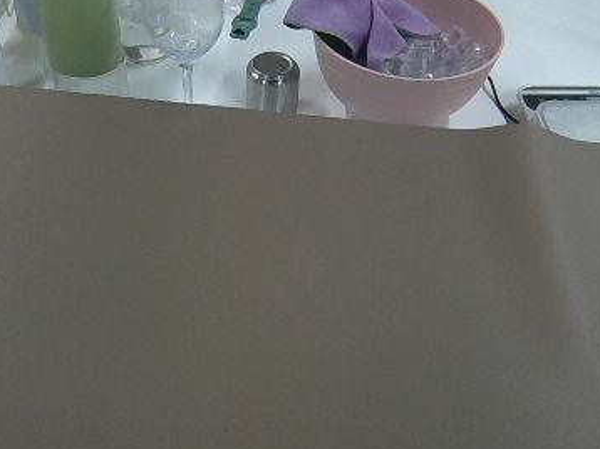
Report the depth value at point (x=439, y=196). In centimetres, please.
62

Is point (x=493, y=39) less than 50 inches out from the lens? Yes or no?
yes

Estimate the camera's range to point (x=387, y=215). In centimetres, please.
60

